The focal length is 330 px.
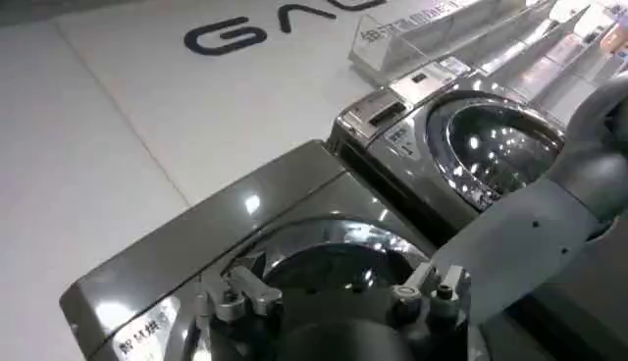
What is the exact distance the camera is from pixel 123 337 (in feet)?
1.800

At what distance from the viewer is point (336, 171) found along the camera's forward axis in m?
0.819

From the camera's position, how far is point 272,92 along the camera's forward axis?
2.216 metres

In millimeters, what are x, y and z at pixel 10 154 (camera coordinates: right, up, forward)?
(-1535, 152, 1622)

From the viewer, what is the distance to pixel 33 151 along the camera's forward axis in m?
1.653

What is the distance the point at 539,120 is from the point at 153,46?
2.331m

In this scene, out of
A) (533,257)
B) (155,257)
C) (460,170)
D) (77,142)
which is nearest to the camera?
(533,257)

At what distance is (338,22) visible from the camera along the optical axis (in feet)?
9.499

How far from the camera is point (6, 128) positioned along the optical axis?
1701 mm

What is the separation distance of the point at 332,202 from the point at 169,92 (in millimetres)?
1710

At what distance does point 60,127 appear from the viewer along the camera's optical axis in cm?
176.1

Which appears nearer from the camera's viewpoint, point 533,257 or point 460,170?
point 533,257

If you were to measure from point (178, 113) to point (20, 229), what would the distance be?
0.953m

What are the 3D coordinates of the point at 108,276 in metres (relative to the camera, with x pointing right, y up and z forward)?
(-0.384, -0.170, 0.598)

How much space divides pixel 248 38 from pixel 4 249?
196.3 centimetres

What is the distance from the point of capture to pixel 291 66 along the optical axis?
2416 millimetres

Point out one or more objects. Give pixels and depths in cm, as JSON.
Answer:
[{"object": "door", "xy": [340, 260], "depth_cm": 69.1}]

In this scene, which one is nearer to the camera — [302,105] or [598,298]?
[598,298]
